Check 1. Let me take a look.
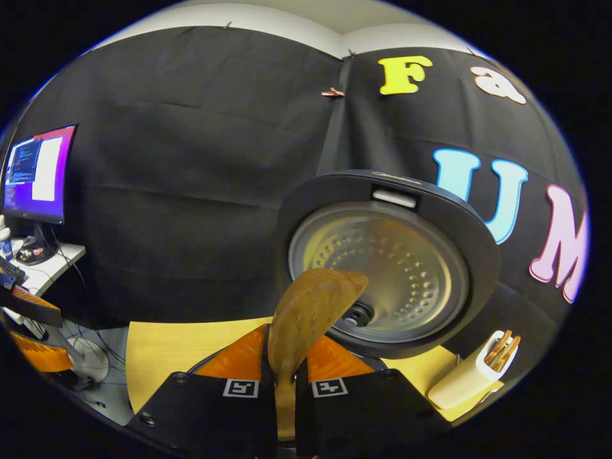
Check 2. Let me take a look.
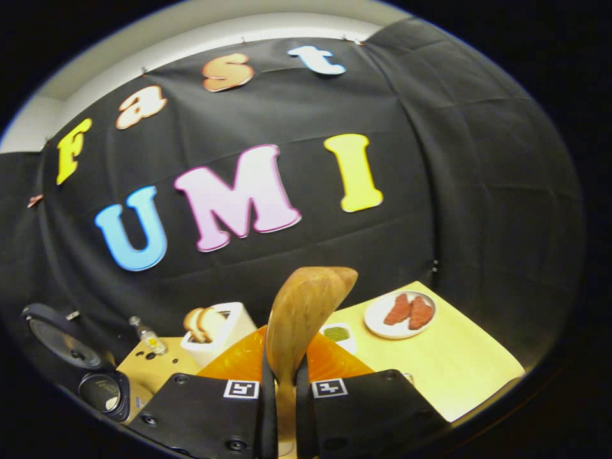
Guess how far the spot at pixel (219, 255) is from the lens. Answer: Depth: 24.7 inches.
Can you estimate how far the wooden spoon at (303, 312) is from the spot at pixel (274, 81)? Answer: Roughly 35.3 inches.
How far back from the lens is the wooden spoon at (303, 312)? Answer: Depth: 3.1 inches.
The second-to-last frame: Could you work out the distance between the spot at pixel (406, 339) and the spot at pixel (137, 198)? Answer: Best guess: 35.9 inches.
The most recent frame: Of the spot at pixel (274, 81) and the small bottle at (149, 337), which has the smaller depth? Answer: That's the small bottle at (149, 337).
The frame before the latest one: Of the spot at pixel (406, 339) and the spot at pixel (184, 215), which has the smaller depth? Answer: The nearer one is the spot at pixel (406, 339).
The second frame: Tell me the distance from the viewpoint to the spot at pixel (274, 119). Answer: Approximately 24.6 inches.
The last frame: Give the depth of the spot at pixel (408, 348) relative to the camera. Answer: Estimated at 14.3 inches.
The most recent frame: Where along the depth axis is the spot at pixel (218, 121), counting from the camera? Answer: Somewhere near 23.0 inches.
